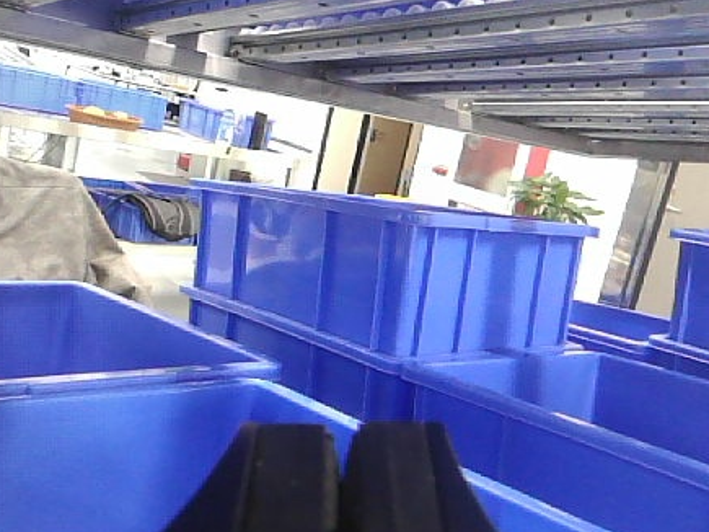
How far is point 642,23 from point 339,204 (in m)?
0.36

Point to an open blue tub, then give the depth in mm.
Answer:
(20, 495), 541 mm

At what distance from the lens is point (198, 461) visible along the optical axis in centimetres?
62.5

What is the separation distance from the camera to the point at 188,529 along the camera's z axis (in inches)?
3.63

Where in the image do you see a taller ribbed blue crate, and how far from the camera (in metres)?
[393,273], 0.838 metres

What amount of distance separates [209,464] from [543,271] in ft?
1.63

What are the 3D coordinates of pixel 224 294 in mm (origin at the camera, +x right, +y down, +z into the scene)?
(-171, 37, 1048)

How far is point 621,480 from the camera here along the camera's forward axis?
622 millimetres

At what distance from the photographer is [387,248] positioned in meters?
0.84

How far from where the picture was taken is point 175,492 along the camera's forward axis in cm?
61.6

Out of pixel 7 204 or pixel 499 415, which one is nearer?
pixel 499 415

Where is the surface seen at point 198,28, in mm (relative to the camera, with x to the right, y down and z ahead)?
(-175, -266, 893)

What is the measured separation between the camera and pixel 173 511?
2.025 feet

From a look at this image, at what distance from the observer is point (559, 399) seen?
95.2 cm

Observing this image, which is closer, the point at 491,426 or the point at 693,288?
the point at 491,426

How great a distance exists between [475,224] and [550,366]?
194mm

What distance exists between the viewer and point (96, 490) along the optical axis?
1.882 ft

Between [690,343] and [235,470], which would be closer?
[235,470]

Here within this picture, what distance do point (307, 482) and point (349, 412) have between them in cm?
78.6
